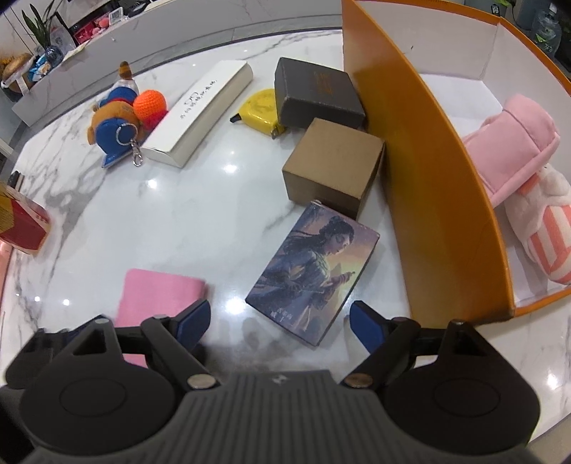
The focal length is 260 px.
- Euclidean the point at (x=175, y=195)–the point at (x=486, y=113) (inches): 14.3
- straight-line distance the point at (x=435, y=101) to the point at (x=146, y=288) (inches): 8.8
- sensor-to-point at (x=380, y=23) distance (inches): 7.8
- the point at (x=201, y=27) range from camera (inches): 43.1
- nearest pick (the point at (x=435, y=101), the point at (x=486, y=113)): point at (x=435, y=101)
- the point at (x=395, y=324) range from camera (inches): 3.7
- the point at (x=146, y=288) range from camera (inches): 7.5
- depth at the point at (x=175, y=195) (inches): 9.5
